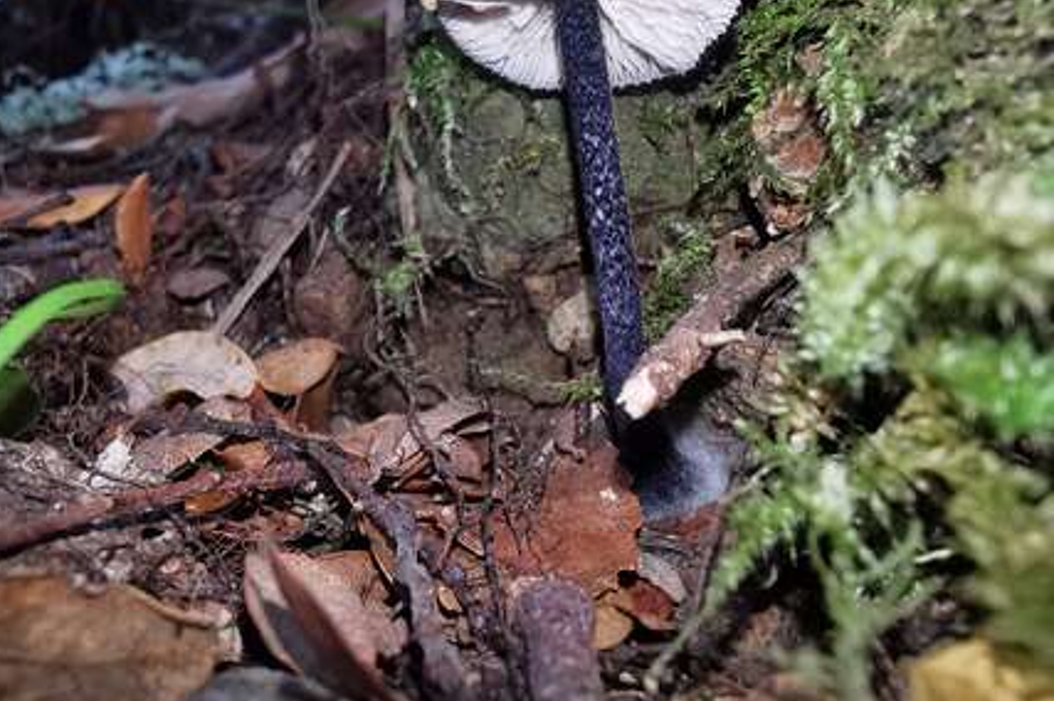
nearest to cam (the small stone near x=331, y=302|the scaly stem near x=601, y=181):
scaly stem
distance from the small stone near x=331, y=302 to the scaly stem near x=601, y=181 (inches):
2
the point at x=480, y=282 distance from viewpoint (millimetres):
216
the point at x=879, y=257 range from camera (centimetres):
14
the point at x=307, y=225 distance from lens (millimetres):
229
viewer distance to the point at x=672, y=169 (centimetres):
20
